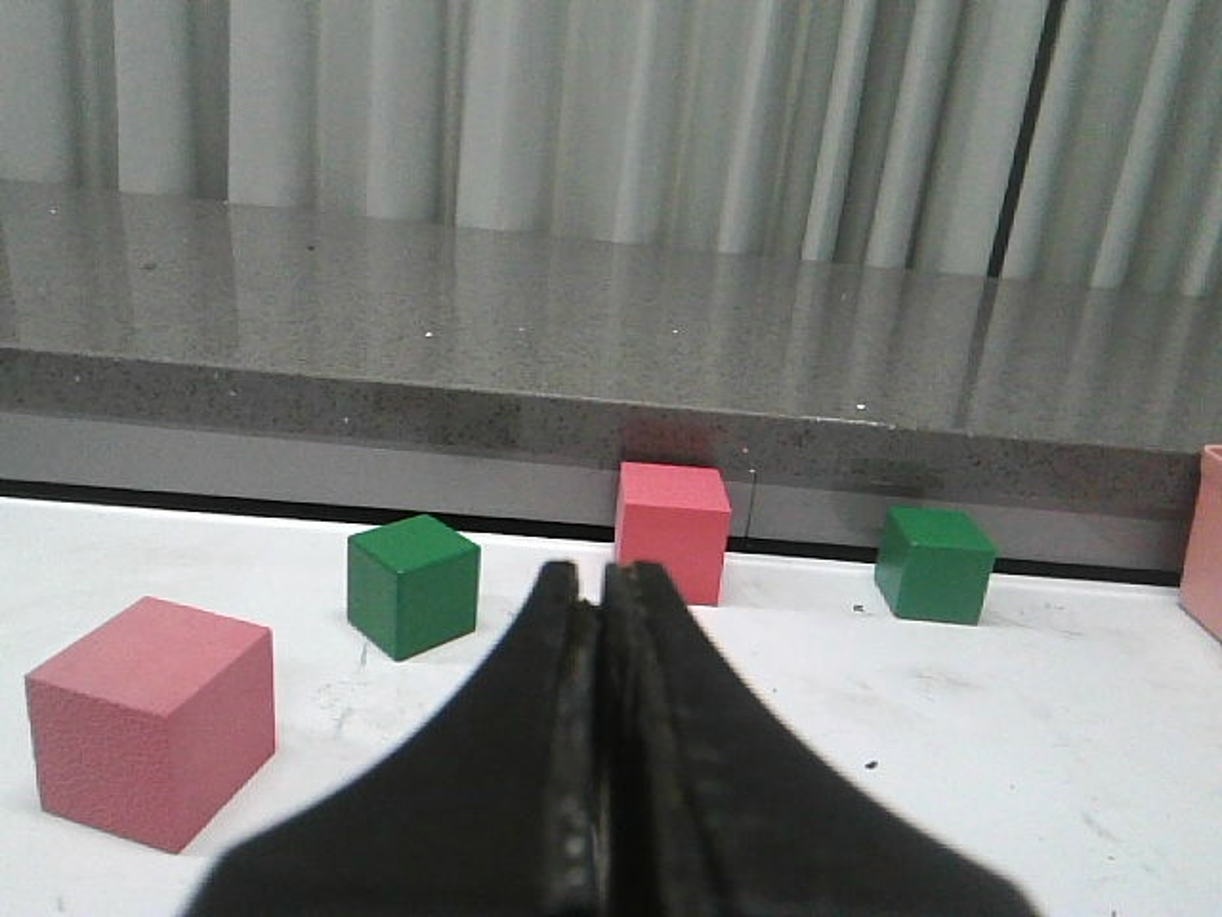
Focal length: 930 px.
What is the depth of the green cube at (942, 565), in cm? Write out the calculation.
Physical size ≈ 6.4 cm
Endpoints: (877, 559), (991, 570)
Size in the image = √((991 − 877)² + (570 − 559)²) = 115 px
Depth = focal length × physical size ÷ size in the image = 930 × 6.4 ÷ 115 = 51.8 cm
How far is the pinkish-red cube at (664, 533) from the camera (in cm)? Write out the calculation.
Physical size ≈ 6.1 cm
Endpoints: (615, 529), (725, 538)
Size in the image = √((725 − 615)² + (538 − 529)²) = 110 px
Depth = focal length × physical size ÷ size in the image = 930 × 6.1 ÷ 110 = 51.6 cm
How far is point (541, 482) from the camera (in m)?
0.588
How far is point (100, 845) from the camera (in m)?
0.335
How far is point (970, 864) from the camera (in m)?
0.061
